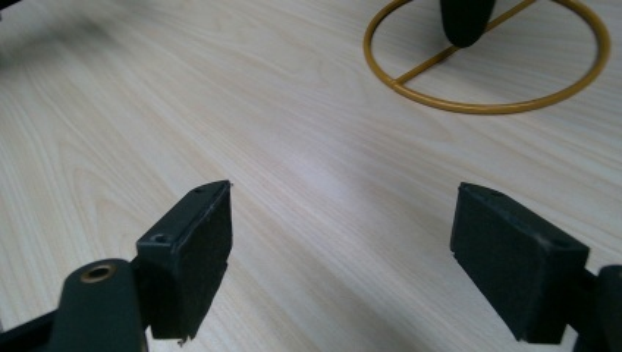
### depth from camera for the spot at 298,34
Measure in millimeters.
277

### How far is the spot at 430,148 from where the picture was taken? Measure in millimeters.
184

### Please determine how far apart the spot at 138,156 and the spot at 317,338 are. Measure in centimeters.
17.2

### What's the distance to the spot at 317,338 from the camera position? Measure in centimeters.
13.7

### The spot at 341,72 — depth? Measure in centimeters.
23.7

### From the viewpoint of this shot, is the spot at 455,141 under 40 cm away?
yes

